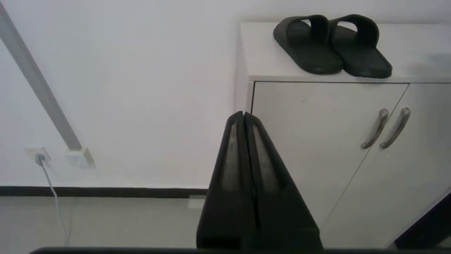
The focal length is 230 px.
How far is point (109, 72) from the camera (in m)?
0.63
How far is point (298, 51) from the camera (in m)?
0.37
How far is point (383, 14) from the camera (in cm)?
55.4
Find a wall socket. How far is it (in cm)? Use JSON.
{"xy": [32, 151], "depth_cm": 81.7}
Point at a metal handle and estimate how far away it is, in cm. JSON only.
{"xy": [406, 112], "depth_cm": 38.2}
